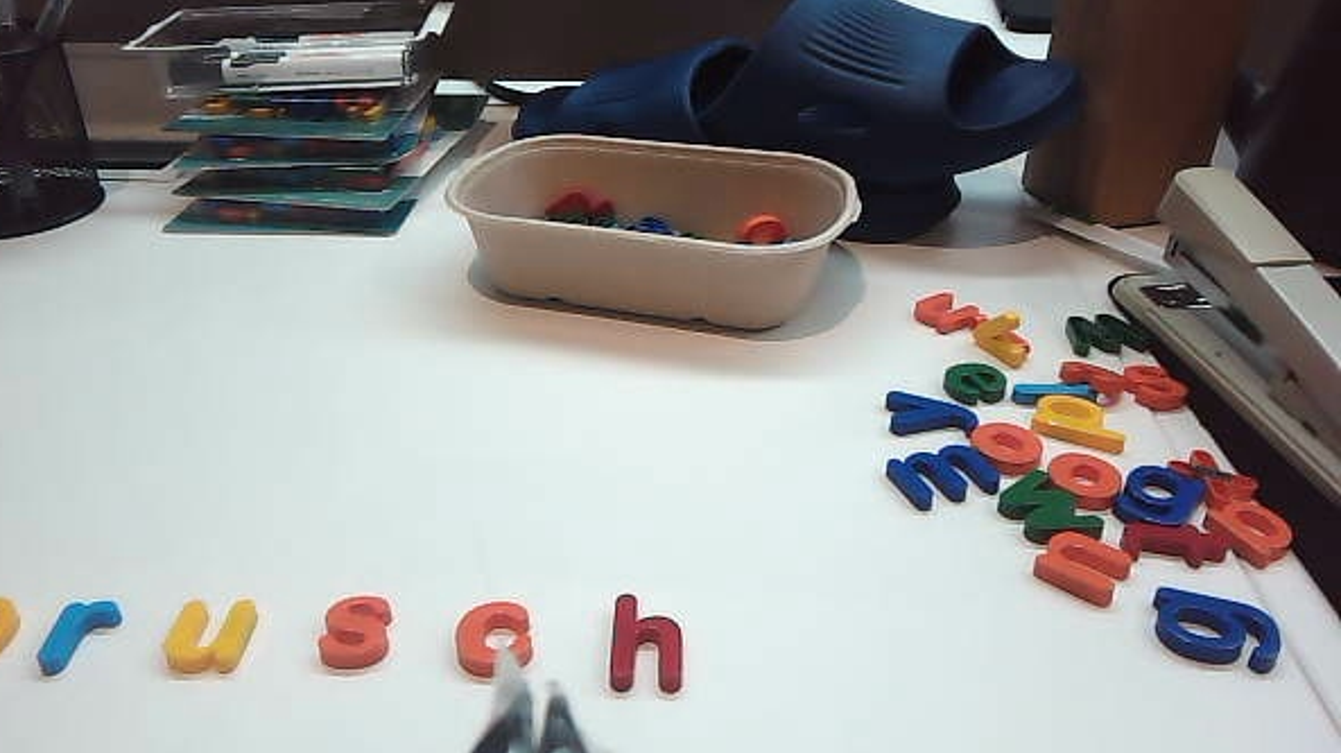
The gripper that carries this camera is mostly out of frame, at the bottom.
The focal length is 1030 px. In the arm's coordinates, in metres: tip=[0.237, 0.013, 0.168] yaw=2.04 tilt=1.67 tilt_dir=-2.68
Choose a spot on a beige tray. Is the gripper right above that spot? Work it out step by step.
Beige tray: pixel (650, 265)
Going straight down, the gripper lands: below the picture
Gap right in the picture: about 0.009 m
Gap up in the picture: about 0.340 m
Picture right, in the arm's axes = (cos(yaw), sin(yaw)) = (cos(2.04), sin(2.04)) = (-0.452, 0.892)
Picture up, in the arm's axes = (-sin(yaw), cos(yaw)) = (-0.892, -0.452)
Move = gap right * picture right + gap up * picture up = 0.009 * (-0.452, 0.892) + 0.340 * (-0.892, -0.452) = (-0.307, -0.146) m
Goal = tip + move = (0.237, 0.013) + (-0.307, -0.146) = (-0.070, -0.133) m
Distance to move = sqrt((-0.307)^2 + (-0.146)^2) = 0.340 m
Lined up (within 0.02 m)? 0.340 >= 0.02, so no
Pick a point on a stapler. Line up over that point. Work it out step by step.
Stapler: pixel (1251, 290)
Going straight down, the gripper lands: below the picture
Gap right in the picture: about 0.236 m
Gap up in the picture: about 0.292 m
Picture right, in the arm's axes = (cos(yaw), sin(yaw)) = (cos(2.04), sin(2.04)) = (-0.452, 0.892)
Picture up, in the arm's axes = (-sin(yaw), cos(yaw)) = (-0.892, -0.452)
Move = gap right * picture right + gap up * picture up = 0.236 * (-0.452, 0.892) + 0.292 * (-0.892, -0.452) = (-0.367, 0.079) m
Goal = tip + move = (0.237, 0.013) + (-0.367, 0.079) = (-0.130, 0.092) m
Distance to move = sqrt((-0.367)^2 + 0.079^2) = 0.375 m
Lined up before the move (within 0.02 m)? 0.375 >= 0.02, so no
